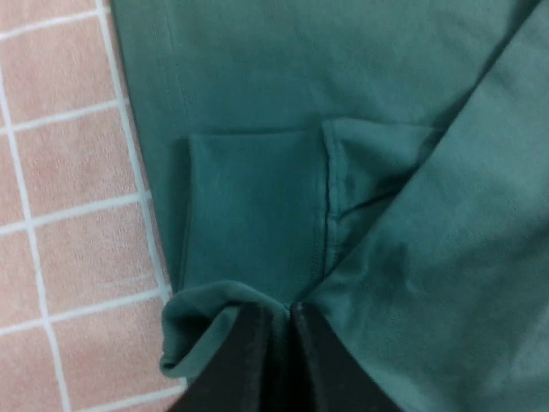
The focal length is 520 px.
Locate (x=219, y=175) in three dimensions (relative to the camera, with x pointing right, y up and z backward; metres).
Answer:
(-0.023, 0.012, -0.211)

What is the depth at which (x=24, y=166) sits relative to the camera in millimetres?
214

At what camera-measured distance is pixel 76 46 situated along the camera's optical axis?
0.218m

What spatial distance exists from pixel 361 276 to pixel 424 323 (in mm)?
30

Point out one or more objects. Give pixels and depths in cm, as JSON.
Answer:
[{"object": "sleeve cuff", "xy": [255, 211], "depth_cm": 21.1}]

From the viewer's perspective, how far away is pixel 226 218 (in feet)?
0.686

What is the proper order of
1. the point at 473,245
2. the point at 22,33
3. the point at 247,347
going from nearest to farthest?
the point at 247,347 → the point at 473,245 → the point at 22,33

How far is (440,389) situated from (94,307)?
0.142 m

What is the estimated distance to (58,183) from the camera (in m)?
0.213

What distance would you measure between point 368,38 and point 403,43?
15mm

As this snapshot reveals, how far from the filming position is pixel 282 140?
213 millimetres

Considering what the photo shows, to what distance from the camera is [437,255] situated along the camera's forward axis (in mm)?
199

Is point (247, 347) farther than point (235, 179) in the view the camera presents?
No

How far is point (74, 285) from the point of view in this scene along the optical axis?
209mm

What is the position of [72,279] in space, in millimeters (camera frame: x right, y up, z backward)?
(-82, -30, -209)

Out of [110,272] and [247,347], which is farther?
[110,272]

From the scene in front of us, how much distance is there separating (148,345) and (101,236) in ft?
0.159

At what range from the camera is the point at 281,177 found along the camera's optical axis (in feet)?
0.698
